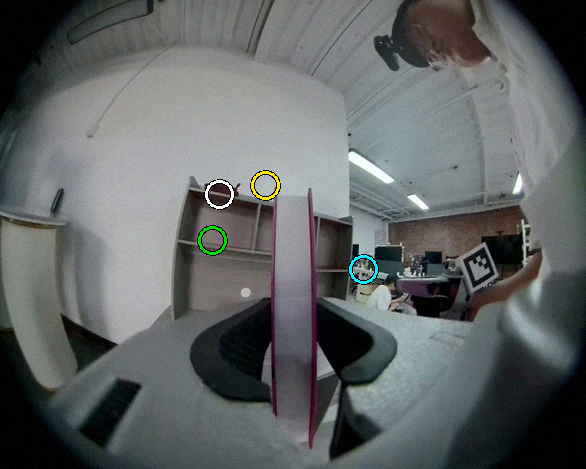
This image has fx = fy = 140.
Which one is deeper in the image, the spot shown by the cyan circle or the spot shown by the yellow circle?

The spot shown by the cyan circle

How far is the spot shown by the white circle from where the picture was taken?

52.0 centimetres

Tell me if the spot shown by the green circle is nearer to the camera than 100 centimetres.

Yes

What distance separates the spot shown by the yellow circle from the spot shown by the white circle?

28.8 centimetres

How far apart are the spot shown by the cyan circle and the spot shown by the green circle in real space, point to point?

310.8 centimetres

